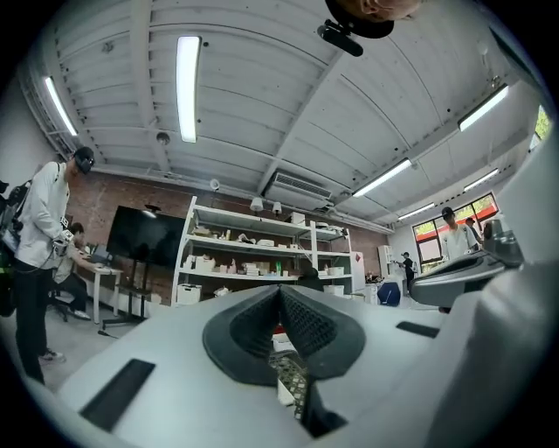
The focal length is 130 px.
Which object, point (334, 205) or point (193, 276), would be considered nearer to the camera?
point (193, 276)

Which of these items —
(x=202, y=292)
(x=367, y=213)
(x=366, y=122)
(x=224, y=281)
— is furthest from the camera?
(x=367, y=213)

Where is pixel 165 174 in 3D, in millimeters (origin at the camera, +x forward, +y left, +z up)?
(2068, 2241, 941)

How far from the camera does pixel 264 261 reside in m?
2.368

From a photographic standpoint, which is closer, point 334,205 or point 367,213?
point 334,205

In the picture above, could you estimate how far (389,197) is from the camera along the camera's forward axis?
9.510 ft

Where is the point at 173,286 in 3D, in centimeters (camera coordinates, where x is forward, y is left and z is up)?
(119.7, 121.2, -75.2)

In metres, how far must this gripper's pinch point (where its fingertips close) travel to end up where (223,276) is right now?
1.667

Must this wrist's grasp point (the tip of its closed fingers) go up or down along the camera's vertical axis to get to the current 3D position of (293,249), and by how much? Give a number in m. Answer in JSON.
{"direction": "down", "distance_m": 0.389}

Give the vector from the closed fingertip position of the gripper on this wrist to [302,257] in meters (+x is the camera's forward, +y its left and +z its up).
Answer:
(2.569, -0.509, -0.702)

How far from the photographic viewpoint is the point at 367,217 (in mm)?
4120

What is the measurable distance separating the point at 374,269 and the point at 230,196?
16.129ft

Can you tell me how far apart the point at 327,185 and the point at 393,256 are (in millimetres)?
4269

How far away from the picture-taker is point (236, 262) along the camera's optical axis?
215.5cm

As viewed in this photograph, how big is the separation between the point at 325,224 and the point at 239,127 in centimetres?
223.4

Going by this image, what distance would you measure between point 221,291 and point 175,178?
7.520 ft

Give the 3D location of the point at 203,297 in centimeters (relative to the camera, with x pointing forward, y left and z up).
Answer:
(156.6, 104.4, -106.4)

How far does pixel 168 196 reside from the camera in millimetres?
2065

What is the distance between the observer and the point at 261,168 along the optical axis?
2.389 m

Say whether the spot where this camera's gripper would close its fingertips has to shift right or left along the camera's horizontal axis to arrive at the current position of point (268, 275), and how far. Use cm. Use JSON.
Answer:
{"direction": "left", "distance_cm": 13.9}

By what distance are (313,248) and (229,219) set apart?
1.455 meters

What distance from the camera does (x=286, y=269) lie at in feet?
8.149

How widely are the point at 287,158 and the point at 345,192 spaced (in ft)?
4.194

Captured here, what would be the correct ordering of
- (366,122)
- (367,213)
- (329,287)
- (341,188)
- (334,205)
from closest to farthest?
(366,122), (329,287), (341,188), (334,205), (367,213)

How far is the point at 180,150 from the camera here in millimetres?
1885

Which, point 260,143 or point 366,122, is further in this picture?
point 260,143

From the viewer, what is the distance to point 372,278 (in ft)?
10.112
